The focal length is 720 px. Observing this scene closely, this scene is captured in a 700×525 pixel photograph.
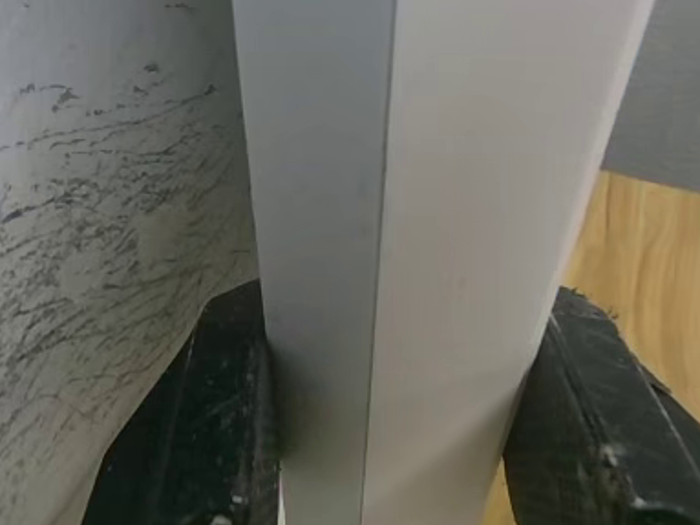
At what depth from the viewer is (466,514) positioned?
9.4cm

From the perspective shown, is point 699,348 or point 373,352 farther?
point 699,348

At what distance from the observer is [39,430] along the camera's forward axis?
0.301 ft

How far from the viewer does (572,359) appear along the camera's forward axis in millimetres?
71

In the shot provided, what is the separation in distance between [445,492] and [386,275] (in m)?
0.037

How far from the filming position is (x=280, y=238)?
6.5 cm

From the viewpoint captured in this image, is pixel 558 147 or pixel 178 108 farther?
pixel 178 108

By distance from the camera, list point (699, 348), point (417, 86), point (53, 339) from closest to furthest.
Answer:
point (417, 86), point (53, 339), point (699, 348)

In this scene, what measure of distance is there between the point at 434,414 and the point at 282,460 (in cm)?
1.9

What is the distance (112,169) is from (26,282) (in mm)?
16

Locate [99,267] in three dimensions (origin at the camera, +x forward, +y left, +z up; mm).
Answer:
(89, 31, -1)

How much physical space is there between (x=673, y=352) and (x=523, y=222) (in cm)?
43.1

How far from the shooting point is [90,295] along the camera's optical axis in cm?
9.0

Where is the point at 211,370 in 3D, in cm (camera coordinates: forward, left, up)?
(6.9, 1.3, -1.0)

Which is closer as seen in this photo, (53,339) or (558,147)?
(558,147)

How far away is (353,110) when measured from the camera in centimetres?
5.7

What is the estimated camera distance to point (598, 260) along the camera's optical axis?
0.529 meters

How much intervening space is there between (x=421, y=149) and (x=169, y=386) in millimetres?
32

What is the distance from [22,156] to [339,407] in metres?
0.041

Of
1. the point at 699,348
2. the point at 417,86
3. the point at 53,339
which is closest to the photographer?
the point at 417,86

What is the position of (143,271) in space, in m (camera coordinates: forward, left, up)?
(0.097, 0.028, -0.001)

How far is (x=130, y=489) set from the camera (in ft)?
0.201

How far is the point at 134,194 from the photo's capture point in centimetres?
8.9
